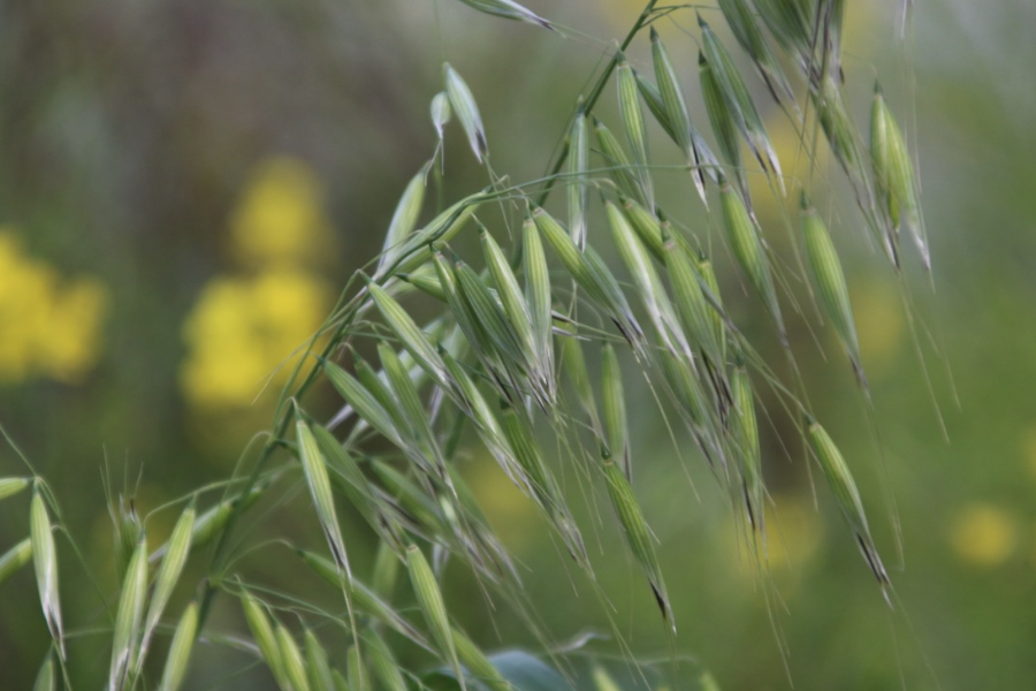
Assess if the yellow flower at (249, 334) is at a larger distance from the camera than the pale green seed pod at (829, 281). Format: JSON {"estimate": true}
Assess if the spot at pixel (718, 586) is at a larger distance from the camera than the spot at pixel (1012, 262). Format: JSON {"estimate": false}
Assess if the spot at pixel (25, 295) is at a larger distance from the camera than the spot at pixel (534, 86). Format: JSON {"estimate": false}
how far the yellow flower at (249, 334) from the pale green seed pod at (829, 281)
I need it in mm. Format: JSON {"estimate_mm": 162}
Not the pixel distance, the real one: how far is the spot at pixel (534, 86) from the spot at pixel (1012, 262), in mm? Format: JSON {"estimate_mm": 134}
